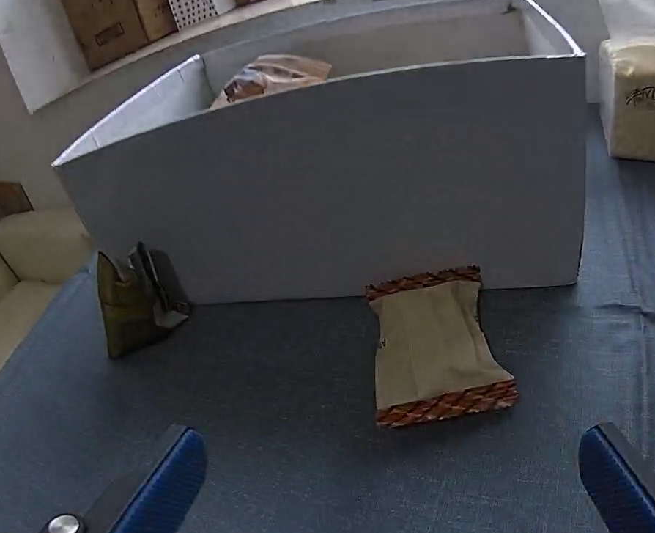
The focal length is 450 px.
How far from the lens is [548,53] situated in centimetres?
20.5

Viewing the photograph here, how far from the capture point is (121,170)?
22.2 cm

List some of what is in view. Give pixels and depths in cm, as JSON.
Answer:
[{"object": "blue cloth", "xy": [397, 526], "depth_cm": 14.6}, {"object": "tan packet", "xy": [434, 354], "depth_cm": 18.3}]

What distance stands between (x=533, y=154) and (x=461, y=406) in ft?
0.356

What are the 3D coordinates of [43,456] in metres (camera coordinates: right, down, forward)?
(-0.183, 0.112, 0.224)

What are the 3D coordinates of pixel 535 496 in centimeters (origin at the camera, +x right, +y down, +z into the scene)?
(7.5, 8.5, 13.7)

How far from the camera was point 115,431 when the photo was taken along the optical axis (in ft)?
0.735

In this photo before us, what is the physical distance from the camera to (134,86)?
612mm

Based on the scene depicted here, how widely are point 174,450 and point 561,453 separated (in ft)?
0.457

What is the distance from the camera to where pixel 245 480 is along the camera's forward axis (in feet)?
0.592

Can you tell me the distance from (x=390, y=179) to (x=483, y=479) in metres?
0.130

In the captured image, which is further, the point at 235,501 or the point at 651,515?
the point at 235,501

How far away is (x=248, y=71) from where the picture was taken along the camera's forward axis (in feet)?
1.018

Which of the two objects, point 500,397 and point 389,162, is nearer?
point 500,397

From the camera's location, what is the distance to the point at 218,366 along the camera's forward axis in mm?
239

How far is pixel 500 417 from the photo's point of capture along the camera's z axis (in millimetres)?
168

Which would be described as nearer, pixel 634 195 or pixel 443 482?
pixel 443 482

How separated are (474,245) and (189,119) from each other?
0.147 m
